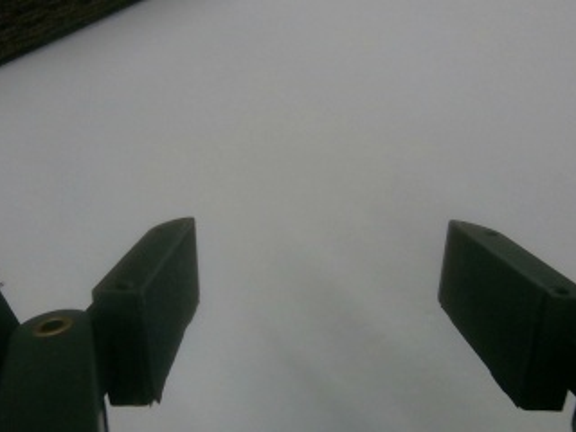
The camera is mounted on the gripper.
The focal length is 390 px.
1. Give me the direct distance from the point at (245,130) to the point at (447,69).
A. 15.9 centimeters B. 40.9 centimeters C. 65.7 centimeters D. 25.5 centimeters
A
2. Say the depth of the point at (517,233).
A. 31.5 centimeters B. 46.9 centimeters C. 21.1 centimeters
C
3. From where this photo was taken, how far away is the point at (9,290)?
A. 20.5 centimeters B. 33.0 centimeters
A
